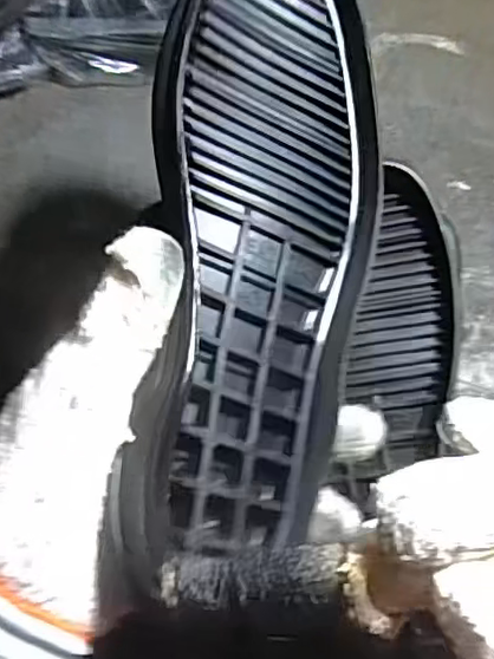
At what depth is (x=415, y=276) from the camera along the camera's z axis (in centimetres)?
38.4

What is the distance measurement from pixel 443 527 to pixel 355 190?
16.7cm

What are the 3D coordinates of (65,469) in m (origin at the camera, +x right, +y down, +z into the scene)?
(-0.057, 0.044, 0.224)

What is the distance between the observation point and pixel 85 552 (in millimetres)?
232

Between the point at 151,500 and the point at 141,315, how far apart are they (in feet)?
0.20

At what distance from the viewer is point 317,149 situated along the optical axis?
0.31m

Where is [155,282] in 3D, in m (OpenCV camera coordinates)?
(-0.031, -0.016, 0.238)

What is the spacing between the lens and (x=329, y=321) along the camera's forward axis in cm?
29.1

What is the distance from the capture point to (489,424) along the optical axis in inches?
9.79

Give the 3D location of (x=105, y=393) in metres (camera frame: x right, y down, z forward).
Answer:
(-0.046, 0.021, 0.233)

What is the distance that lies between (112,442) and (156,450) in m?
0.02

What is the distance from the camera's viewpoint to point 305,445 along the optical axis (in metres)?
0.28

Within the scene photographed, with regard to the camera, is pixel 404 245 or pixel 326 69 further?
pixel 404 245

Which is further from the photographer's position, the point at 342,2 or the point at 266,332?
the point at 342,2

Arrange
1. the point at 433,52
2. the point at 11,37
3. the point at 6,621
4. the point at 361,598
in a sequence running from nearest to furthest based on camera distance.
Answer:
the point at 361,598 → the point at 6,621 → the point at 11,37 → the point at 433,52

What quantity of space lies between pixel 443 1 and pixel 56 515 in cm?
56.7

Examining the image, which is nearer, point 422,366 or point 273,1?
point 273,1

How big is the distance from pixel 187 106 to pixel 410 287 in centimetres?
16.8

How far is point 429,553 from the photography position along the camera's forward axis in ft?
0.62

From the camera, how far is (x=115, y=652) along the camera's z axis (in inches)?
16.30

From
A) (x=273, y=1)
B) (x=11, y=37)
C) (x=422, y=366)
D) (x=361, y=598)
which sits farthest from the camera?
(x=11, y=37)

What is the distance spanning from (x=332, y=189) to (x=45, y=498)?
0.576 feet

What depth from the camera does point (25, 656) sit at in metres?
0.23
